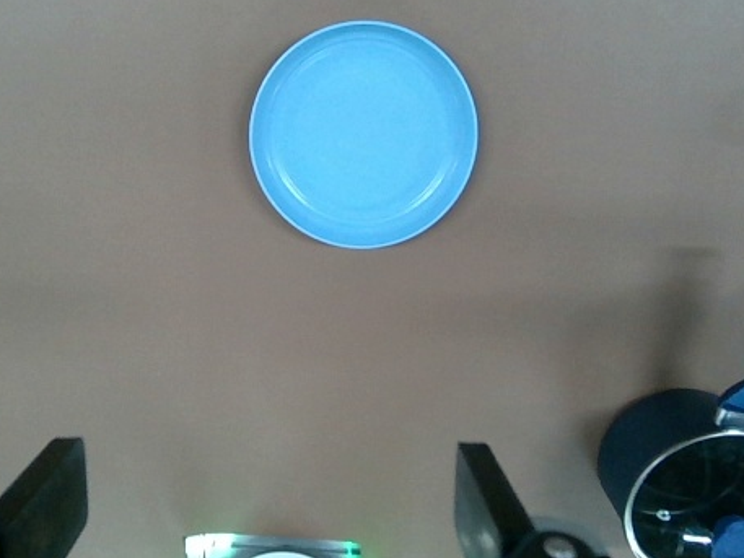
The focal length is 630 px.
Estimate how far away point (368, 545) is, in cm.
68.9
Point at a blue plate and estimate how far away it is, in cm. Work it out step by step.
Pixel: (363, 127)
Edges: (249, 135), (476, 135)
Apparent size = 476 − 249 = 227 px
Physical size ≈ 19.6 cm
Depth = focal length × physical size / apparent size = 630 × 19.6 / 227 = 54.4 cm
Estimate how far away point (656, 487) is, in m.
0.59
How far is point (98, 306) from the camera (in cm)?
62.1
